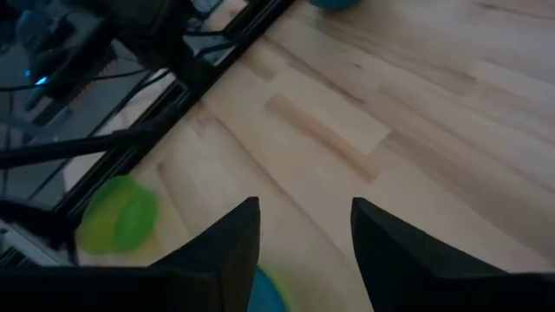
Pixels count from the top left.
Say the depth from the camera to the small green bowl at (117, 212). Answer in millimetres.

Maybe 460 millimetres.

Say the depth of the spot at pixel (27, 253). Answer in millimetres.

Maybe 427 millimetres.

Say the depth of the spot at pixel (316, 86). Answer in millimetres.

Maybe 390 millimetres.

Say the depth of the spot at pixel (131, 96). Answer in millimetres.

Maybe 600 millimetres.

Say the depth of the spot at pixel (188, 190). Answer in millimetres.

Maybe 414 millimetres.

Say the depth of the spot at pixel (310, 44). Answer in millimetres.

Maybe 429 millimetres.

